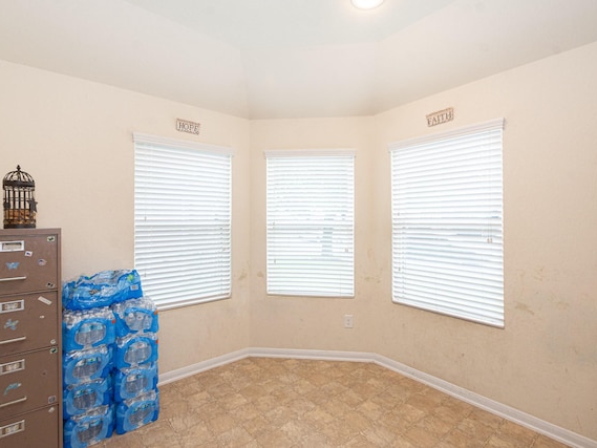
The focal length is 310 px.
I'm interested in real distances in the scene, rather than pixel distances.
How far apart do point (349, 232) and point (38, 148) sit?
8.83 feet

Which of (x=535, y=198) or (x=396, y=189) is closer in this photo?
(x=535, y=198)

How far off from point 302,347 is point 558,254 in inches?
91.2

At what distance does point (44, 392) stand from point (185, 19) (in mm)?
2631

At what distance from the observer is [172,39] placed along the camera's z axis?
7.75ft

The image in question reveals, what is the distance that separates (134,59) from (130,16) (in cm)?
31

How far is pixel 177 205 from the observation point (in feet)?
9.30

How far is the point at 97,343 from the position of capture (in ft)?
6.53

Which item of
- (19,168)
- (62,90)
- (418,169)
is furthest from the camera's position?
(418,169)

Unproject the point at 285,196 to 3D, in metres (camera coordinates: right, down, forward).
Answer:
(-0.14, -0.29, 3.25)

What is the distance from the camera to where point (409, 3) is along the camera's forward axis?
212 centimetres

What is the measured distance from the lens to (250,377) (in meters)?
2.85

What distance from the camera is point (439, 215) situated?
8.82 feet

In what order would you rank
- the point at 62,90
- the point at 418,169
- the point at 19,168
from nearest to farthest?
the point at 19,168, the point at 62,90, the point at 418,169

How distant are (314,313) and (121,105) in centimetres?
262

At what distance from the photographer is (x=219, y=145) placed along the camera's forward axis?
3.07 meters

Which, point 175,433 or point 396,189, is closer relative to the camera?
point 175,433

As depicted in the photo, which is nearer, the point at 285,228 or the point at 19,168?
the point at 19,168

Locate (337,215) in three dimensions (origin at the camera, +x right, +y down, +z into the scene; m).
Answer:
(0.40, -0.09, 3.21)

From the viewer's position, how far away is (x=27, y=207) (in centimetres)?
205

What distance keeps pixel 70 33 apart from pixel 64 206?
1.21 m

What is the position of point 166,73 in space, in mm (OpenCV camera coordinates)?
(-1111, -1256, 2555)

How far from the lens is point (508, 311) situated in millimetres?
2314
